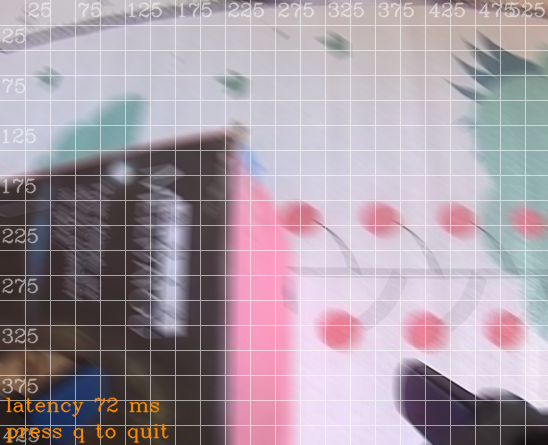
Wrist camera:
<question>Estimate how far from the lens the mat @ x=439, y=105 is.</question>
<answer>About 329 millimeters</answer>
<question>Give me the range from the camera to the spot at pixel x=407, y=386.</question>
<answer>About 122 millimeters</answer>
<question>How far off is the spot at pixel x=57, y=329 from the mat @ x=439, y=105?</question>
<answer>About 298 millimeters</answer>
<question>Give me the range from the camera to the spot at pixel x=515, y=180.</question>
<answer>About 298 millimeters</answer>
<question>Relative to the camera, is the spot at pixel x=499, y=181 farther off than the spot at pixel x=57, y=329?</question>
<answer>Yes</answer>
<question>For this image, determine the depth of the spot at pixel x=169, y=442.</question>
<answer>About 124 millimeters</answer>
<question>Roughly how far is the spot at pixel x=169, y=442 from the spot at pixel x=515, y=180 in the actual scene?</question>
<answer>About 282 millimeters</answer>
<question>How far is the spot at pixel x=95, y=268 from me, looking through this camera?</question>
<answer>About 149 millimeters</answer>
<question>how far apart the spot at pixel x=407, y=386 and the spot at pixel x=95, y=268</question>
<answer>About 106 millimeters</answer>
